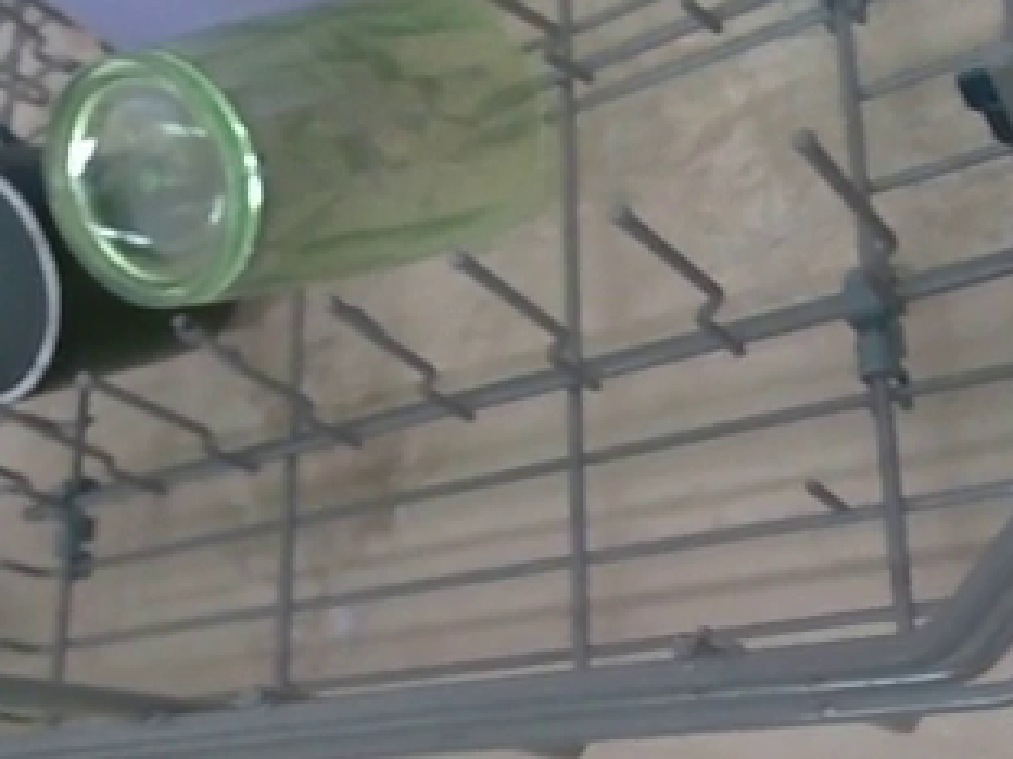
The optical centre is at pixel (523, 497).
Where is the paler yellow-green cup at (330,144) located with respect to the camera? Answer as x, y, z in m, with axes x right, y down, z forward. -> [-0.048, -0.087, 0.318]
